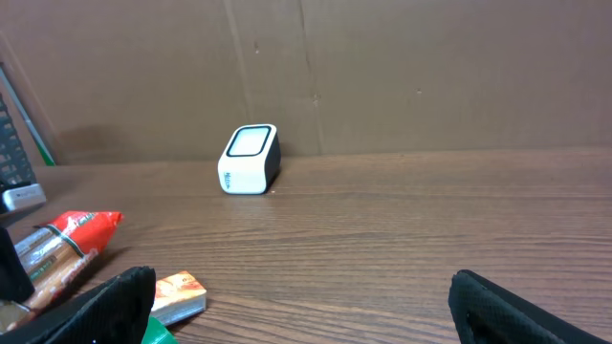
Query: What's the depth to the spot at (x=546, y=299)?
(1) 0.155 m
(2) 0.497 m
(3) 0.277 m
(4) 0.086 m
Result: (3) 0.277 m
Query: For this image, determine the depth of the spot at (x=267, y=59).
(1) 0.597 m
(2) 0.304 m
(3) 1.172 m
(4) 0.155 m
Result: (1) 0.597 m
Query: closer one? the spot at (x=593, y=293) / the spot at (x=195, y=150)
(1) the spot at (x=593, y=293)
(2) the spot at (x=195, y=150)
Result: (1) the spot at (x=593, y=293)
Query: I'd like the distance from the camera to the spot at (x=55, y=18).
(1) 0.076 m
(2) 0.679 m
(3) 0.327 m
(4) 0.157 m
Result: (2) 0.679 m
Query: In this photo, does the spot at (x=407, y=74) lie less than 0.87 m from the point the shot was taken from?
(1) Yes
(2) No
Result: (1) Yes
Query: For this image, determine the depth of the spot at (x=595, y=128).
(1) 1.858 m
(2) 3.568 m
(3) 0.504 m
(4) 0.968 m
Result: (3) 0.504 m
